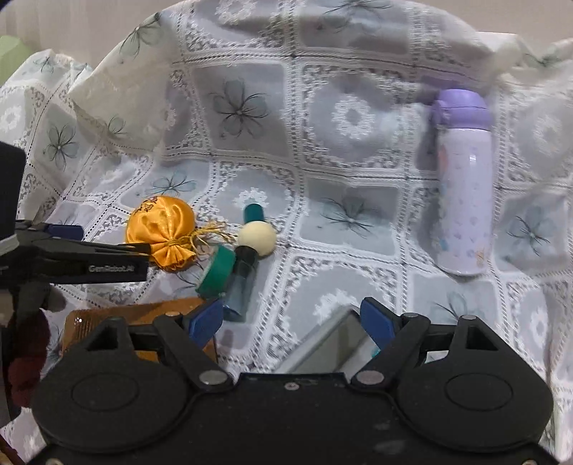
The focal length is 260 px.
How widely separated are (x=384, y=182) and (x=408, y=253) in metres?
0.082

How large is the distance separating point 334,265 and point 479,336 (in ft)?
0.645

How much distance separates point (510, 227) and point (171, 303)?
37.6cm

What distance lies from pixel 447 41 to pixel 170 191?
0.373 meters

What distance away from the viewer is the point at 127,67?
0.767 feet

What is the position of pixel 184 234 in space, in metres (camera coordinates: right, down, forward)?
(-0.108, -0.001, 0.253)

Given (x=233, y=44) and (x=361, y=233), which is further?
(x=361, y=233)

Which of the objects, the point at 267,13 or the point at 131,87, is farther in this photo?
the point at 131,87

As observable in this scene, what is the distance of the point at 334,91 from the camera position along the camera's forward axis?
0.243 metres

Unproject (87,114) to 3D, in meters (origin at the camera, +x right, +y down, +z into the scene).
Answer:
(-0.314, -0.184, 0.288)

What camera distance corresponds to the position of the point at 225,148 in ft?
1.036

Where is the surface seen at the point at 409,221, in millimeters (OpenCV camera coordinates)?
(136, -17, 294)

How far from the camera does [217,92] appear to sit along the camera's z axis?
255mm

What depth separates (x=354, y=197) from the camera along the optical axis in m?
0.297

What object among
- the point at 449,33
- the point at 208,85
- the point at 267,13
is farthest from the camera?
the point at 208,85

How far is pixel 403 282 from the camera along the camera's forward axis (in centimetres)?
25.0

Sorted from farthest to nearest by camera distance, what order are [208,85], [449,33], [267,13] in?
[208,85], [267,13], [449,33]

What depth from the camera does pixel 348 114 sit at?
25.0cm

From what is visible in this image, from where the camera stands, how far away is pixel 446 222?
243 mm

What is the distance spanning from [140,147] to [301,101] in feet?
0.884

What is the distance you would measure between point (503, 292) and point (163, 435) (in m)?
0.321

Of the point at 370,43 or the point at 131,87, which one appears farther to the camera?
the point at 131,87

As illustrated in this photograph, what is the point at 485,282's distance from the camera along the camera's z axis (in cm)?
23.8
